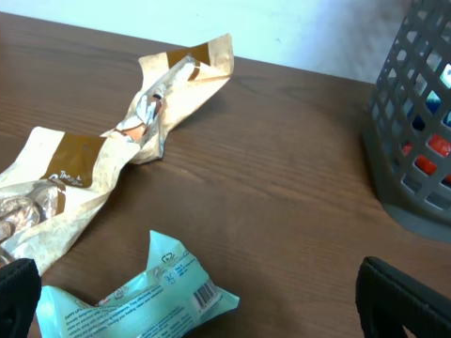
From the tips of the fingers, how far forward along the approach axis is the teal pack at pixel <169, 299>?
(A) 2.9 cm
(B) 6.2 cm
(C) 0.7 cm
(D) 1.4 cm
(B)
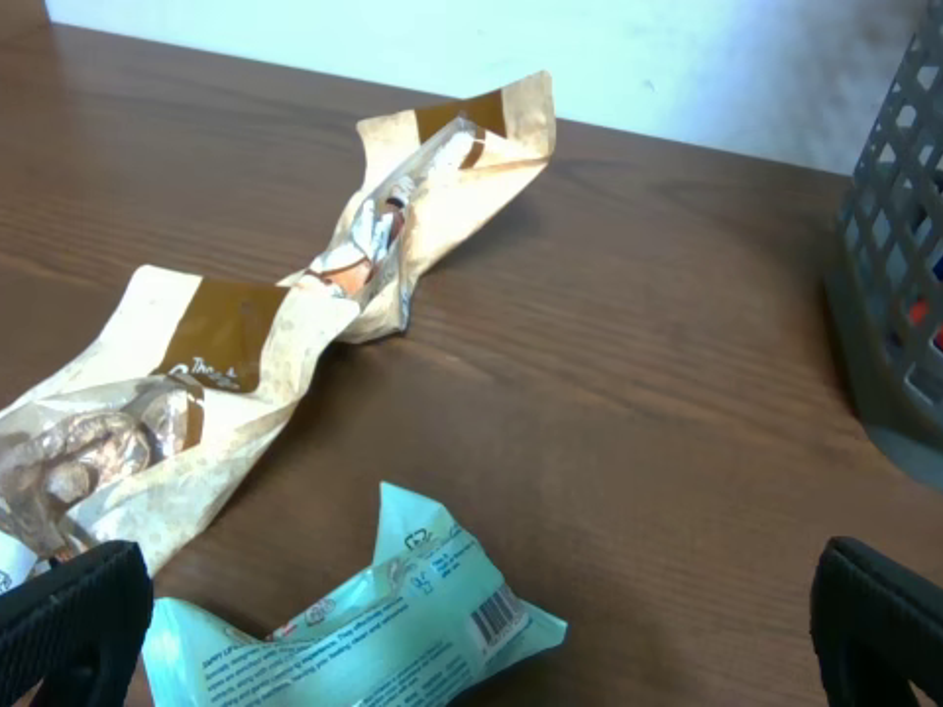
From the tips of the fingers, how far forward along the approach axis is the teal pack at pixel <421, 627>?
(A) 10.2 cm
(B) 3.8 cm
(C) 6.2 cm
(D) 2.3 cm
(C)
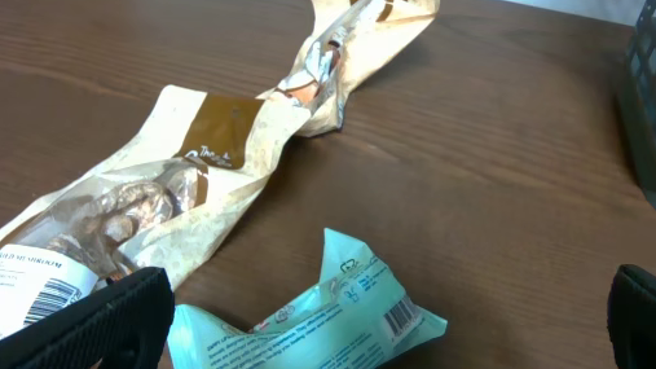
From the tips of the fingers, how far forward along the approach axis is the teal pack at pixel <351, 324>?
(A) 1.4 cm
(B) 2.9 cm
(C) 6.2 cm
(C)
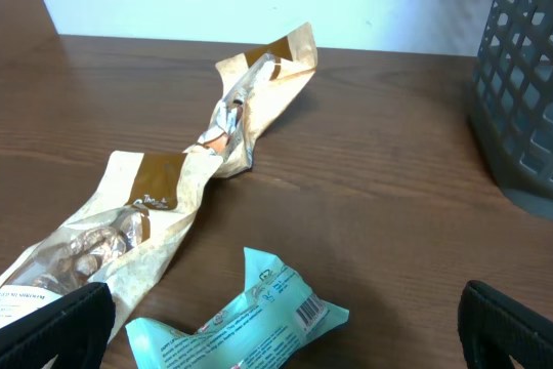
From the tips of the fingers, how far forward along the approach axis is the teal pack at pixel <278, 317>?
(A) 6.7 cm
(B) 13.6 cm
(A)
